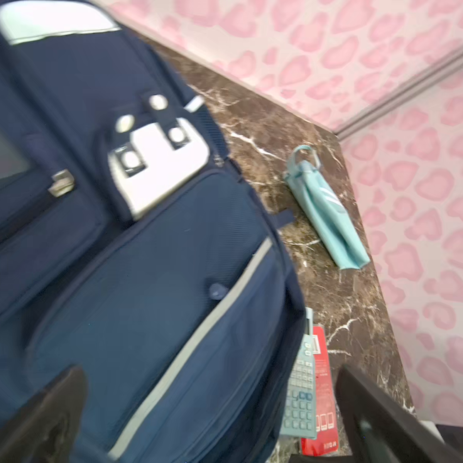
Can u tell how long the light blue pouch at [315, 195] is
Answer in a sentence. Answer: Taking its longest dimension, the light blue pouch at [315, 195] measures about 25.4 cm.
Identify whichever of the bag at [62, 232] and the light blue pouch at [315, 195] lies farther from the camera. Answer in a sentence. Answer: When the bag at [62, 232] and the light blue pouch at [315, 195] are compared by camera distance, the farther is the light blue pouch.
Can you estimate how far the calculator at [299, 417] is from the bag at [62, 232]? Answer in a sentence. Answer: The real-world distance between the bag at [62, 232] and the calculator at [299, 417] is approximately 36.4 cm.
